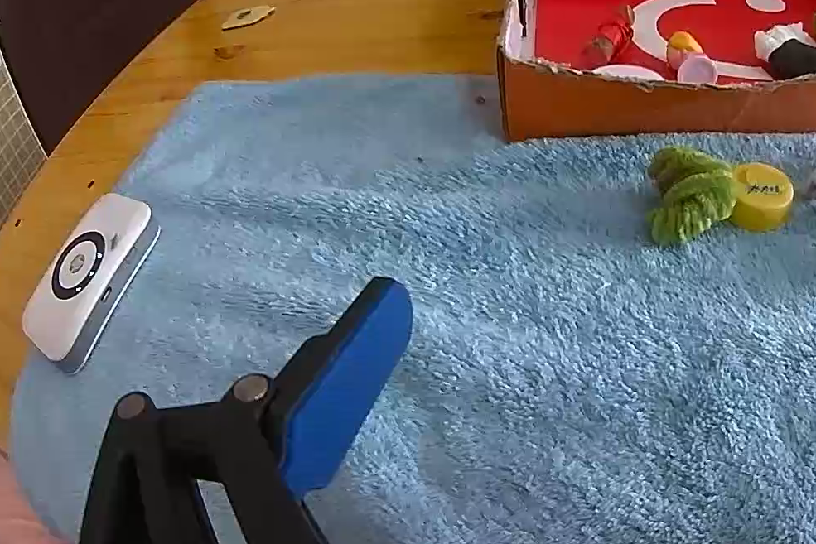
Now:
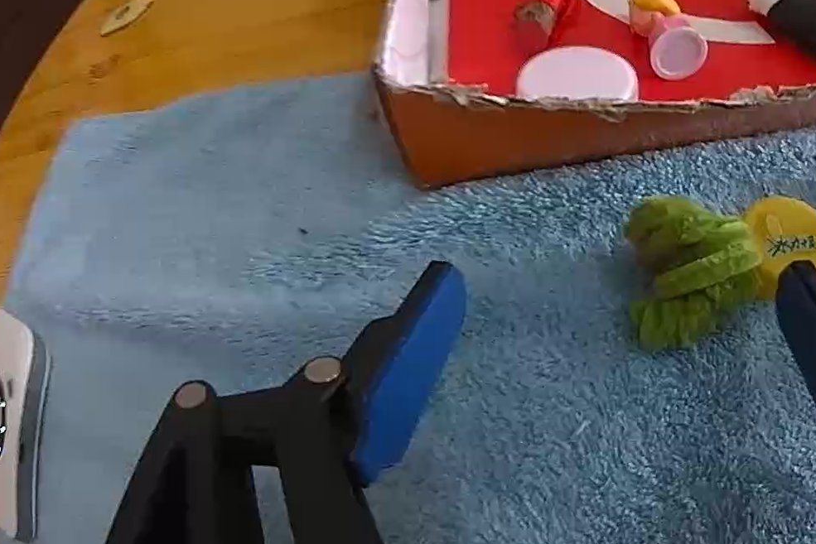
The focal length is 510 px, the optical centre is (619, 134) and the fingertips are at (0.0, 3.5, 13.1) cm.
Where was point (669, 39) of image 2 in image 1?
[691, 63]
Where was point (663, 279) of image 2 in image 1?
[669, 191]
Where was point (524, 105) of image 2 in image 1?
[592, 76]
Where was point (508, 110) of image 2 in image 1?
[581, 79]
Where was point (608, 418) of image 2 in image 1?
[623, 283]
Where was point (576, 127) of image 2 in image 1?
[623, 99]
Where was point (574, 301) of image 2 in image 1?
[610, 214]
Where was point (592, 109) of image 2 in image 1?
[633, 82]
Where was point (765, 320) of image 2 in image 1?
[742, 241]
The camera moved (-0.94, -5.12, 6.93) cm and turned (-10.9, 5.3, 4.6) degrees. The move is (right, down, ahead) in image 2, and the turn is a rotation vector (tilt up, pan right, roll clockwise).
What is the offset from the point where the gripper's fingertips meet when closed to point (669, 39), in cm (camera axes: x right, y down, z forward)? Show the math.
In image 1: (691, 63)
Lens distortion: small
Without the rotation = (691, 63) rotated by (10.9, -5.3, -4.6) degrees = (635, -43)
Parallax in y = -43 - 39 = -82 px
Pixels from centre = -43 - 134 = -177 px
Depth = (focal length × move down - pixels from centre × move ahead) / parallax = (510 × (-5.12) - (-177) × 6.93) / (-82) = (-2611.2 - (-1226.61)) / (-82) = -1384.59 / (-82) = 16.9 cm
Right of the camera = (x - centre x) × depth / focal length = (669 - 619) × 16.9 / 510 = 1.7 cm
Down from the camera = (y - centre y) × depth / focal length = (39 - 134) × 16.9 / 510 = -3.1 cm
Offset = (right, down, depth) - fingertips = (1.7, -3.1, 16.9) - (0.0, 3.5, 13.1) = (1.7, -6.6, 3.8) cm
Between the fingers? no
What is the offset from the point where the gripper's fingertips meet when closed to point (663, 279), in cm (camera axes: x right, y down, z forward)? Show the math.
In image 1: (669, 191)
Lens distortion: small
Without the rotation = (669, 191) rotated by (10.9, -5.3, -4.6) degrees = (622, 91)
Parallax in y = 91 - 279 = -188 px
Pixels from centre = 91 - 134 = -43 px
Depth = (focal length × move down - pixels from centre × move ahead) / parallax = (510 × (-5.12) - (-43) × 6.93) / (-188) = (-2611.2 - (-297.99)) / (-188) = -2313.21 / (-188) = 12.3 cm
Right of the camera = (x - centre x) × depth / focal length = (663 - 619) × 12.3 / 510 = 1.1 cm
Down from the camera = (y - centre y) × depth / focal length = (279 - 134) × 12.3 / 510 = 3.5 cm
Offset = (right, down, depth) - fingertips = (1.1, 3.5, 12.3) - (0.0, 3.5, 13.1) = (1.1, 0.0, -0.8) cm
Between the fingers? yes
